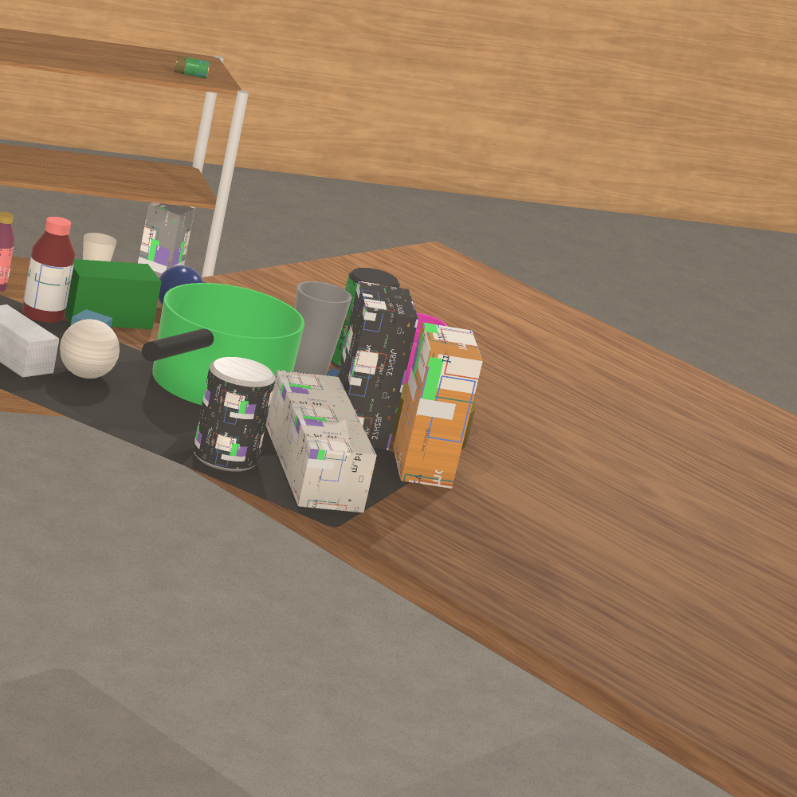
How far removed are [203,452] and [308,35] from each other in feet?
12.57

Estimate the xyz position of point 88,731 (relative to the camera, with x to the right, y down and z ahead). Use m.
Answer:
(-0.468, 0.503, 3.684)

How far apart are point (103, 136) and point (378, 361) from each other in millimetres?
3683

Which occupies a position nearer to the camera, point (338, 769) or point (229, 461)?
point (229, 461)

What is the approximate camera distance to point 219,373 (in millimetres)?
2673

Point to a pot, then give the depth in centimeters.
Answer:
[213,345], 283.3 centimeters

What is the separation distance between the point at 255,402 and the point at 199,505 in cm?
184.6

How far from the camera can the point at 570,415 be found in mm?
3088

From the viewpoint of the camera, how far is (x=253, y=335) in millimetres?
2997

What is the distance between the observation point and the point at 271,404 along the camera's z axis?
2831 mm

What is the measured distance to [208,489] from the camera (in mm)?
4574

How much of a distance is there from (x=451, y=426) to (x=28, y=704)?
4.009ft

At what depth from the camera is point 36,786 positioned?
351.3 cm

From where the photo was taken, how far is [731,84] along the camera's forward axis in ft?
22.30

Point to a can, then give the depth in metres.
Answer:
[233, 414], 2.676 metres

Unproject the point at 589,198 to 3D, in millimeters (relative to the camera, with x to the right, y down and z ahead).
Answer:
(534, -561, 6823)

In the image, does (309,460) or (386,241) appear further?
(386,241)

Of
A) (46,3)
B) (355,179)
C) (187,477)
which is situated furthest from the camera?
(355,179)

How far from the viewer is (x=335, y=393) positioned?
279.3 centimetres
